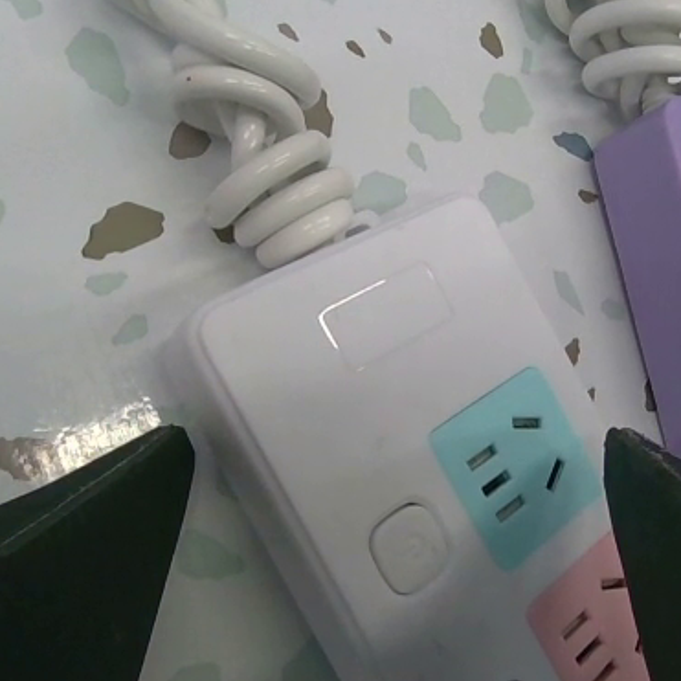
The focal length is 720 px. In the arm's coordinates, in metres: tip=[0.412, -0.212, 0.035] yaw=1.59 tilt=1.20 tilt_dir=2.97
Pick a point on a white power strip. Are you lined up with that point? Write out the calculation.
White power strip: pixel (391, 402)
Where the gripper would land if it went straight down: (394, 443)
Offset right in the image ~ -0.004 m
Offset up in the image ~ 0.007 m
Image right, in the arm's axes = (cos(yaw), sin(yaw)) = (cos(1.59), sin(1.59)) = (-0.019, 1.000)
Image up, in the arm's axes = (-sin(yaw), cos(yaw)) = (-1.000, -0.019)
Move = offset right * image right + offset up * image up = -0.004 * (-0.019, 1.000) + 0.007 * (-1.000, -0.019) = (-0.007, -0.004) m
Target = tip + move = (0.412, -0.212) + (-0.007, -0.004) = (0.405, -0.216) m
Distance to move = sqrt((-0.007)**2 + (-0.004)**2) = 0.008 m
Lined up (within 0.02 m)? 0.008 < 0.02, so yes
